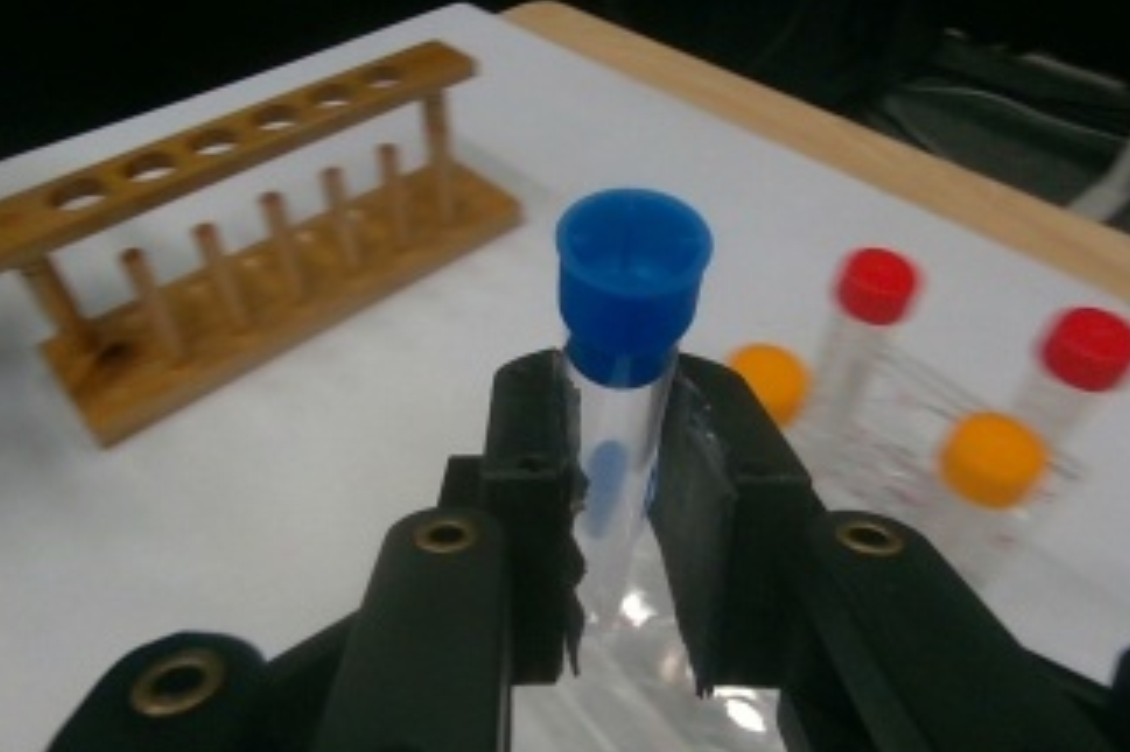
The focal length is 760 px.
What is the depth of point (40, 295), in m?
0.312
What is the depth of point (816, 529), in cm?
6.9
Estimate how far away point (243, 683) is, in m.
0.053
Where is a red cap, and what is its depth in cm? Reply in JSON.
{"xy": [876, 281], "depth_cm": 19.9}
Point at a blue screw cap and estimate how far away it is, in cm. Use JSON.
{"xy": [634, 243], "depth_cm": 7.1}
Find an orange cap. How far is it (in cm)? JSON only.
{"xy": [995, 456], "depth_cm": 16.7}
